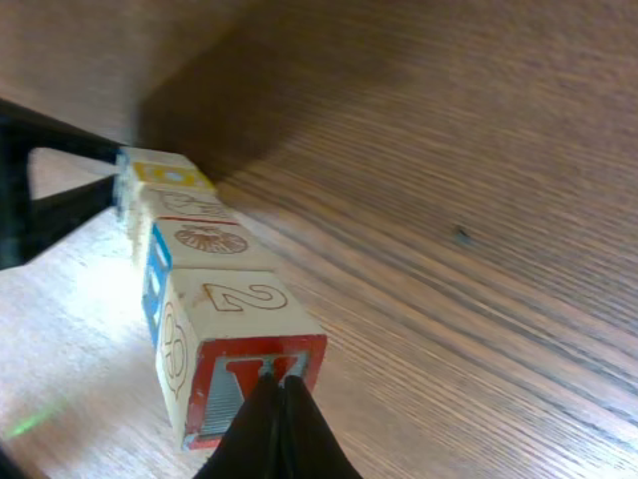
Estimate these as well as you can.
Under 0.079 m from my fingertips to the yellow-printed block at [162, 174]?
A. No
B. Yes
A
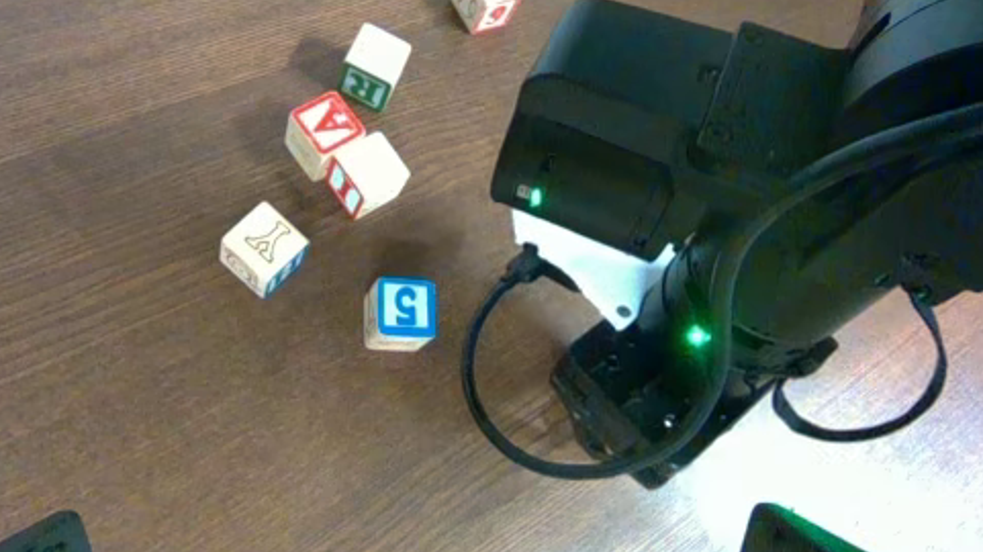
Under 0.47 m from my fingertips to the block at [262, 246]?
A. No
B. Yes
B
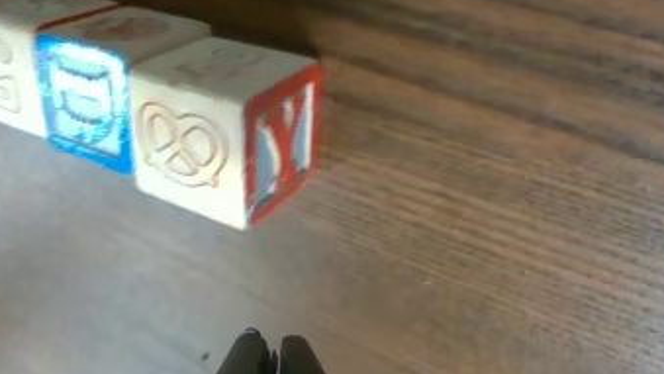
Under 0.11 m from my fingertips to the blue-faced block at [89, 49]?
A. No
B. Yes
B
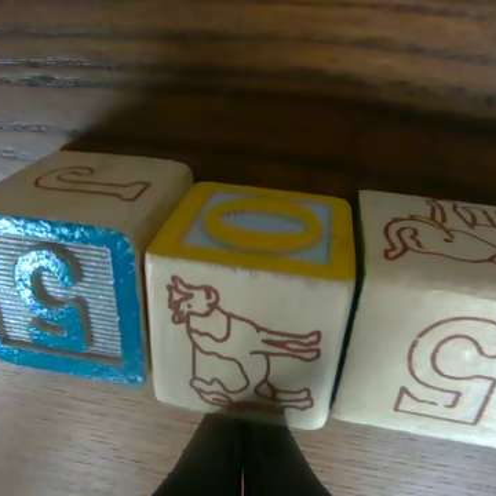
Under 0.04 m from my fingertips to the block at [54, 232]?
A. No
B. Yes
A
